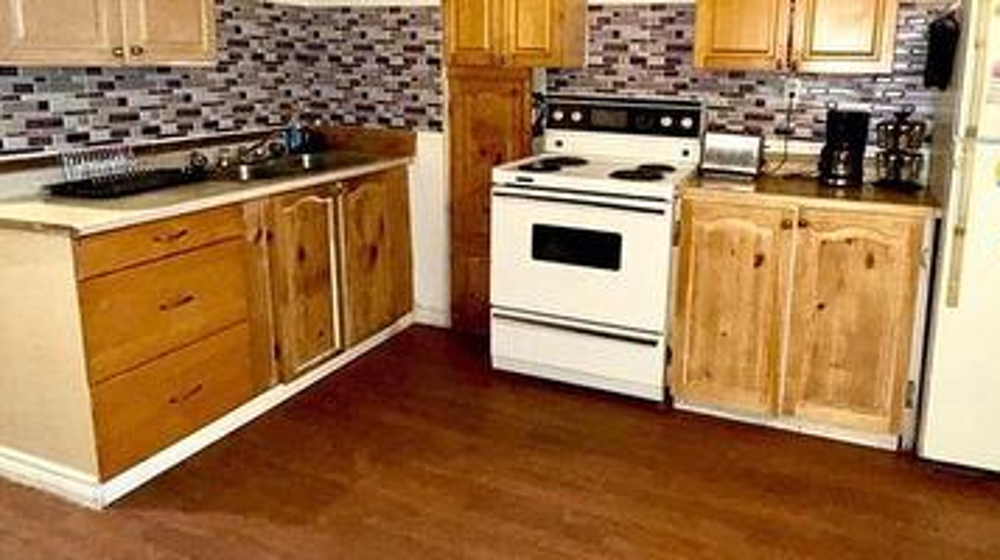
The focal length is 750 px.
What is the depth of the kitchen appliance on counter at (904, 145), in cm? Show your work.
Opposite edges: (902, 108), (900, 190)
True size: about 33.5 cm
Apparent size = sqrt((902 - 900)^2 + (190 - 108)^2) = 82 px
Distance = focal length * true size / apparent size = 750 * 33.5 / 82 = 306.4 cm
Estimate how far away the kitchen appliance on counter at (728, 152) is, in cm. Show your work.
Opposite edges: (701, 154), (763, 154)
True size: about 27.8 cm
Apparent size = 763 - 701 = 62 px
Distance = focal length * true size / apparent size = 750 * 27.8 / 62 = 336.3 cm
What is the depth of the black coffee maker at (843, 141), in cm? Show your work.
Opposite edges: (850, 106), (839, 188)
True size: about 34.1 cm
Apparent size = sqrt((850 - 839)^2 + (188 - 106)^2) = 83 px
Distance = focal length * true size / apparent size = 750 * 34.1 / 83 = 308.1 cm
